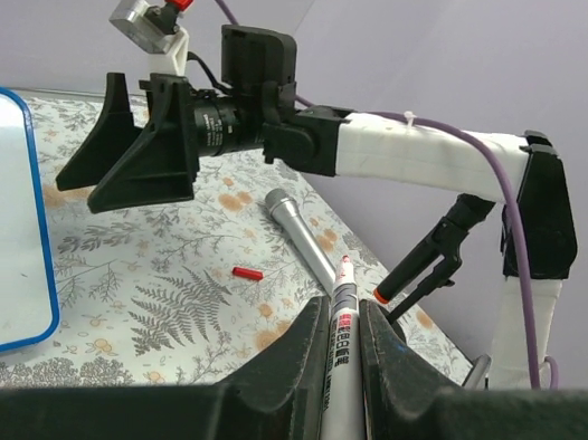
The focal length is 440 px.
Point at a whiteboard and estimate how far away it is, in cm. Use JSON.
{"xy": [28, 296], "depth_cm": 35.8}
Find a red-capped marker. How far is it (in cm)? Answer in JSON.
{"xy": [239, 271], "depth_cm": 59.8}
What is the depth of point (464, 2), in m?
0.745
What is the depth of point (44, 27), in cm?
57.5
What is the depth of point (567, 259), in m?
0.409
